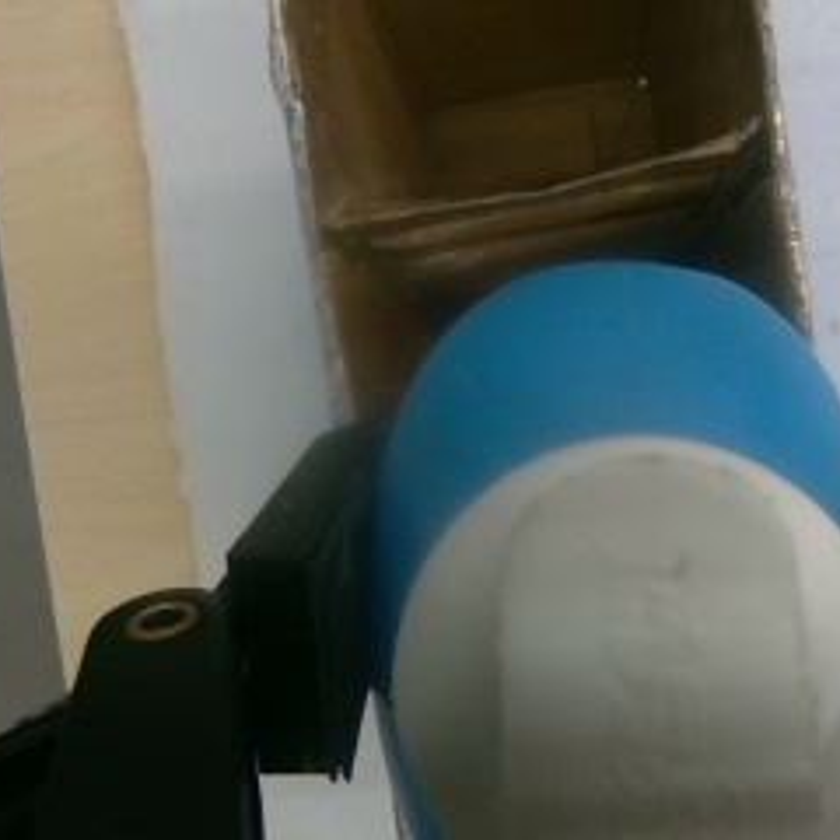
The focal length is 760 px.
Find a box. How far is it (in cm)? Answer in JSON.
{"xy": [526, 131], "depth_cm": 33.0}
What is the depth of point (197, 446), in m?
0.35
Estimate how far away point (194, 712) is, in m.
0.06
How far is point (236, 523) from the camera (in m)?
0.35
